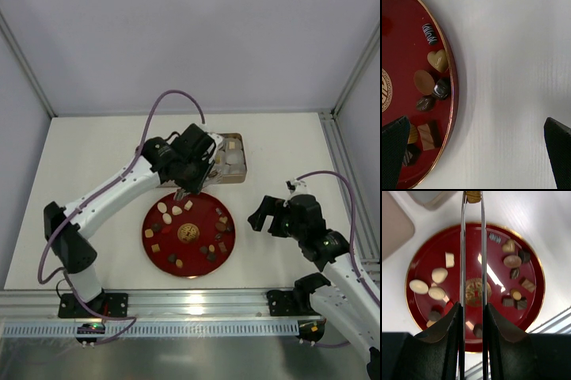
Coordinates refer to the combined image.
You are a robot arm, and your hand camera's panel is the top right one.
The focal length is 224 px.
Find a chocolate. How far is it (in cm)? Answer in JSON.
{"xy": [438, 60], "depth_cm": 26.6}
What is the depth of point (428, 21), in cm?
28.0
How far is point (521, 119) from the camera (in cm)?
24.2
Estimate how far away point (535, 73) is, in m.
0.232
